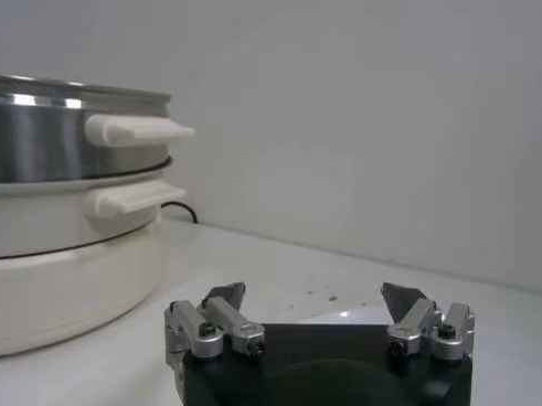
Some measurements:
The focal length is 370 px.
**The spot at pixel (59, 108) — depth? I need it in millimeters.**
269 mm

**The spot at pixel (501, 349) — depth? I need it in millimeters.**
351 mm

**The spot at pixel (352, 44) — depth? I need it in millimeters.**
519 mm

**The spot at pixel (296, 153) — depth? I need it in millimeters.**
583 mm

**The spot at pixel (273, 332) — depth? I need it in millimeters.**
161 mm

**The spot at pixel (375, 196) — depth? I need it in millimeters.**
545 mm

